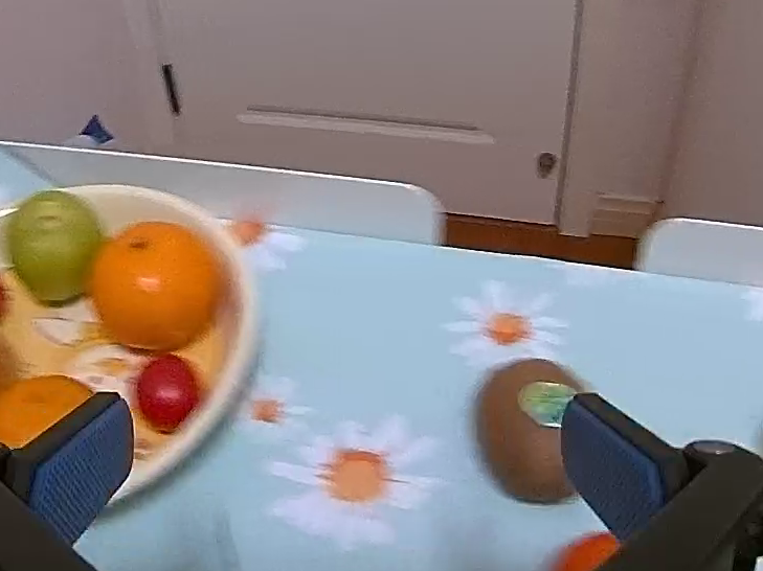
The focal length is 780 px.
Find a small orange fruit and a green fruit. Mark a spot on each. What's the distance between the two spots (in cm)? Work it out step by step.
Small orange fruit: pixel (153, 287), depth ≈ 33.5 cm
Green fruit: pixel (54, 234), depth ≈ 36.2 cm
Difference in the image plane ≈ 6.1 cm
Depth difference = 36.2 − 33.5 = 2.7 cm
Distance = √(difference in the image plane² + depth difference²) = √(6.1² + 2.7²) = 6.7 cm
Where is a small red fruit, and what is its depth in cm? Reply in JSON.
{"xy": [164, 390], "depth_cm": 31.0}
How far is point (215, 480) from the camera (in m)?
0.311
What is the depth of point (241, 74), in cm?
146.8
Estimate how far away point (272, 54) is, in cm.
141.9
